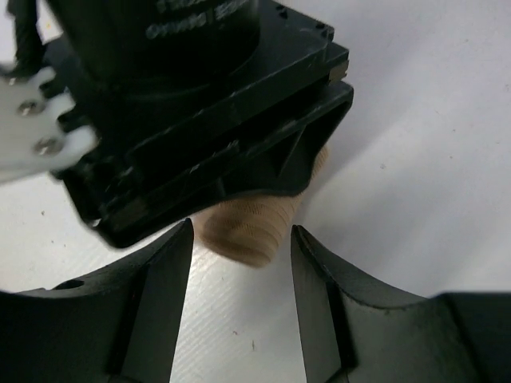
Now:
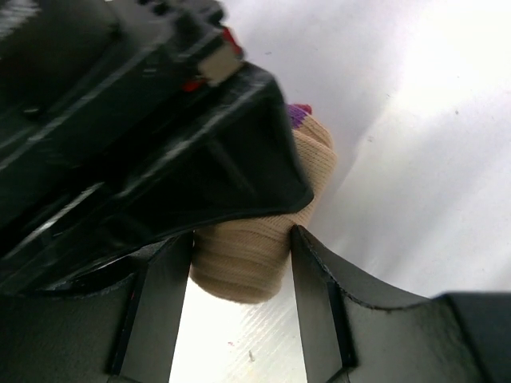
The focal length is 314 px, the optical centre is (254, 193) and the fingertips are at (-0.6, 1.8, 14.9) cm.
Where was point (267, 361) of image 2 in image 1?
[269, 352]
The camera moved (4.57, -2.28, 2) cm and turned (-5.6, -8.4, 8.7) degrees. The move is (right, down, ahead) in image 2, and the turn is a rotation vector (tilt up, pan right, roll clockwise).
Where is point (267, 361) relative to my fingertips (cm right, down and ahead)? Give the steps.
Match in image 1: (269, 352)
Lens distortion: small
Corrected for the turn = (269, 352) rotated by (5.6, 8.4, -8.7) degrees = (335, 311)
Disparity in x = 335 - 267 = 68 px
Pixels from centre = 335 - 254 = 81 px
Depth = (focal length * move right - pixels from centre * move ahead) / disparity = (314 * 4.57 - 81 * 2) / 68 = (1434.98 - 162) / 68 = 1272.98 / 68 = 18.7 cm
Right of the camera = (x - centre x) * depth / focal length = (267 - 254) * 18.7 / 314 = 0.8 cm
Down from the camera = (y - centre y) * depth / focal length = (361 - 193) * 18.7 / 314 = 10.0 cm
From the fingertips = (right, down, depth) - fingertips = (0.8, 10.0, 18.7) - (-0.6, 1.8, 14.9) = (1.4, 8.2, 3.8) cm
Between the fingers? no
